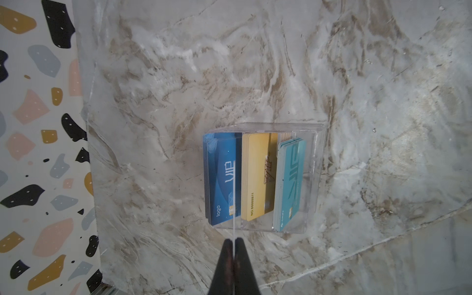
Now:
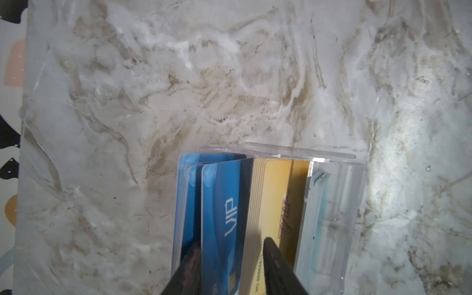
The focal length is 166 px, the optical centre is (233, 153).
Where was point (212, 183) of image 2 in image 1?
[214, 151]
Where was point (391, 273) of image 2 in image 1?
[348, 207]
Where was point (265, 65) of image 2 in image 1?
[249, 62]
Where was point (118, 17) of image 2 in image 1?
[139, 36]
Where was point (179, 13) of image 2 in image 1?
[182, 28]
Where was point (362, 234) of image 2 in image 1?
[327, 182]
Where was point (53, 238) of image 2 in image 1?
[118, 198]
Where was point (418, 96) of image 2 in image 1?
[365, 75]
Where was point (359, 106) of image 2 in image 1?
[320, 87]
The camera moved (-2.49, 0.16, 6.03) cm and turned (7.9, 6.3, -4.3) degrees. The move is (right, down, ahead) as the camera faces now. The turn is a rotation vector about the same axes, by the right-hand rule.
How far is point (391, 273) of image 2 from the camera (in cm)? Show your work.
In image 1: (348, 207)
Lens distortion: small, but non-square pixels can throw off triangulation
Estimated depth ≈ 14.2 cm
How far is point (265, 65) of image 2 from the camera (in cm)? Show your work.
In image 1: (249, 62)
Lens distortion: small, but non-square pixels can throw off triangulation
Estimated depth ≈ 14.5 cm
